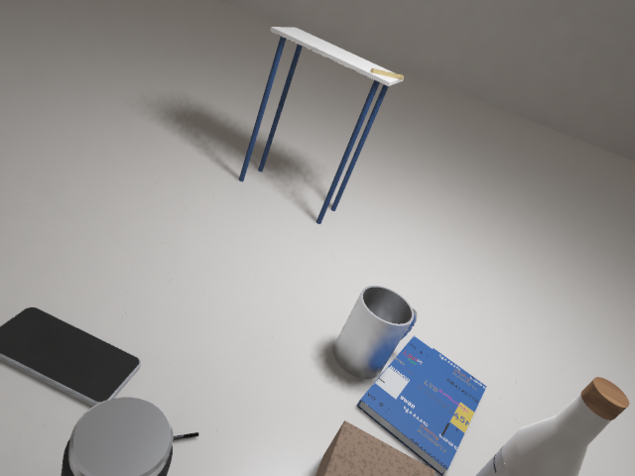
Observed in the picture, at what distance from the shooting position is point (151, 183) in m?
0.84

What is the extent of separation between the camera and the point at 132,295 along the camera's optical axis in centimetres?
60.7

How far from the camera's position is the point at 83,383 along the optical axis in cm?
47.5

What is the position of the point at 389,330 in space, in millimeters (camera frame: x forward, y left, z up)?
(580, -89, -115)

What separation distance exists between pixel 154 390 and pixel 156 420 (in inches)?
7.38

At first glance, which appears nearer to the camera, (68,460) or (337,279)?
(68,460)

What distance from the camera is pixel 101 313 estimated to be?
56.5 centimetres

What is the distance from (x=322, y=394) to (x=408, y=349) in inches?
6.63

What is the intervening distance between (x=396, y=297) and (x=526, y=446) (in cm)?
25.3

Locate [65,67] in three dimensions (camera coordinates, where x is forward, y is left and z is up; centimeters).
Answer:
(113.8, 61.3, 41.5)

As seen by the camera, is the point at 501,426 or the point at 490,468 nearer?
the point at 490,468

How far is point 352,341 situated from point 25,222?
0.48m

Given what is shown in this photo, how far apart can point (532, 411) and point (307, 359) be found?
353mm

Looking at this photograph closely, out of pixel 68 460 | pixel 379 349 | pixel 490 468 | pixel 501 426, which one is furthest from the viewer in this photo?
pixel 501 426

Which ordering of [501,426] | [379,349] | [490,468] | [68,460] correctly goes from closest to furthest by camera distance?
[68,460]
[490,468]
[379,349]
[501,426]

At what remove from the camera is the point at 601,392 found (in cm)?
38.0

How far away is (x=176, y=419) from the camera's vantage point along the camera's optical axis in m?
0.49

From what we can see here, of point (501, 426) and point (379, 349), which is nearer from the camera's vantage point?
point (379, 349)

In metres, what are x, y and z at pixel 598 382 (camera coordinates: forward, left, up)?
(0.390, -0.235, -0.121)

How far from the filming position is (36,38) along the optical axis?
1.23 metres

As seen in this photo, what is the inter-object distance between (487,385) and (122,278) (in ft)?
1.81

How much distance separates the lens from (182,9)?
215.4 cm

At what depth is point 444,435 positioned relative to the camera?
0.57m
